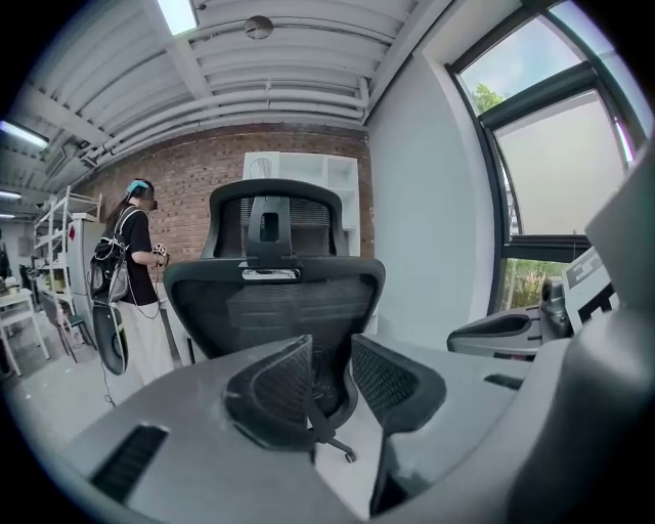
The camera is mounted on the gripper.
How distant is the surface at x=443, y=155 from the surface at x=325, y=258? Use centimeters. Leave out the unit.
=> 111.4
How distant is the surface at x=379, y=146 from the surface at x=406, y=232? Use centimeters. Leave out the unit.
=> 106.5
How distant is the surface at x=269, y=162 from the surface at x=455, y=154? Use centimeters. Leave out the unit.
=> 137.4
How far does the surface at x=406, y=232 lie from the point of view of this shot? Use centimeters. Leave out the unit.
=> 120.9
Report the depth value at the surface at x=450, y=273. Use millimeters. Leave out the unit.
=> 817
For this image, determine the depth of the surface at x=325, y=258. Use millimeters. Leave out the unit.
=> 296
